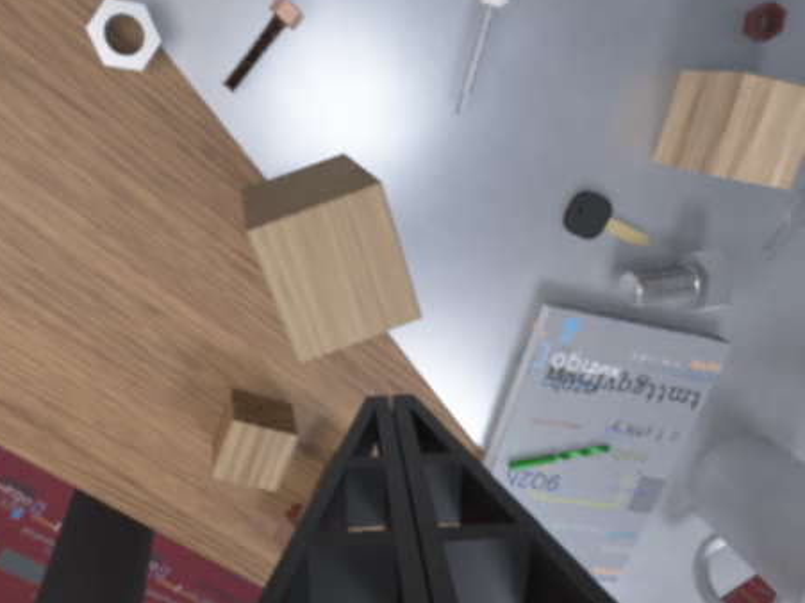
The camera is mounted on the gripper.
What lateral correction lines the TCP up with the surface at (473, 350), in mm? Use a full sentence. Measured left/right from the fingertips, the surface at (473, 350) sits 69 millimeters to the right.
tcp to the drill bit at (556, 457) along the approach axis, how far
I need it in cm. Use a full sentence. The fingertips would come level with the drill bit at (556, 457) after a forward move of 19.5 centimeters.
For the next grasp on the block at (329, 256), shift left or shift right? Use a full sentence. The lateral correction needed for the block at (329, 256) is to the left.
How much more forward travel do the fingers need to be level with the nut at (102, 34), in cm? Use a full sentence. Along where the gripper points, the separation between its tips and the nut at (102, 34) is 17.9 centimeters.
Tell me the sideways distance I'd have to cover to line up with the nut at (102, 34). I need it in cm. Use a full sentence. The left-right offset of the nut at (102, 34) with respect to the end effector is 10.5 centimeters to the left.
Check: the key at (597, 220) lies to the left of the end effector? No
